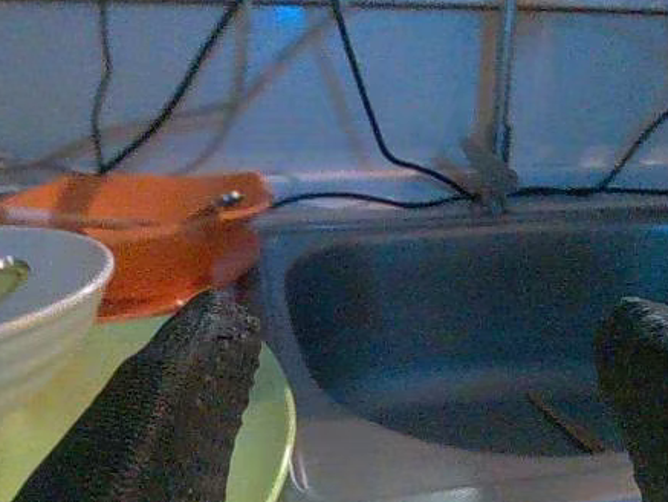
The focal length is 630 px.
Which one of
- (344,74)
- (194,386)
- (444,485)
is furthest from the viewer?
(344,74)

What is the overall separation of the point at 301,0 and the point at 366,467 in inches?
17.64

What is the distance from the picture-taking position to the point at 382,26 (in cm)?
58.6

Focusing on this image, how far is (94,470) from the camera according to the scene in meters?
0.063

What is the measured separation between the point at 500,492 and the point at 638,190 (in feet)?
1.855

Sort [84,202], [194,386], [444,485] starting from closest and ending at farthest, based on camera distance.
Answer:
[194,386], [444,485], [84,202]

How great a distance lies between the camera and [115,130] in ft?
1.892

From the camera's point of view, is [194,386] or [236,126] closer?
[194,386]

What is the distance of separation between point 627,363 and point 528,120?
1.960 feet

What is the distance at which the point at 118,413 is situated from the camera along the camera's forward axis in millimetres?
70

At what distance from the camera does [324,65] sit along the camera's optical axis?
589mm

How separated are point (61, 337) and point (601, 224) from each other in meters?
0.517

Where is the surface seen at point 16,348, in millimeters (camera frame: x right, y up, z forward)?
(-106, -33, 213)

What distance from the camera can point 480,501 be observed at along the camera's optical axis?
0.712ft

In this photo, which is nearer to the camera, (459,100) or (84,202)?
(84,202)

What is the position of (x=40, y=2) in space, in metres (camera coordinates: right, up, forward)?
(-0.244, 0.206, 0.543)

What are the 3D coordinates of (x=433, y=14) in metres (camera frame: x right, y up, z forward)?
(0.093, 0.221, 0.589)

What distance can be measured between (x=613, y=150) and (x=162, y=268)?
0.519 meters

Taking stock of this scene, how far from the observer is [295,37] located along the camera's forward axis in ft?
1.892

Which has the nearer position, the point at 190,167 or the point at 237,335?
the point at 237,335

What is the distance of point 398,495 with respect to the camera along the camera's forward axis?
222 millimetres

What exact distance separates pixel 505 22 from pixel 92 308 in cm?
48.2

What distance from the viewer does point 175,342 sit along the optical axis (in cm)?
8.3
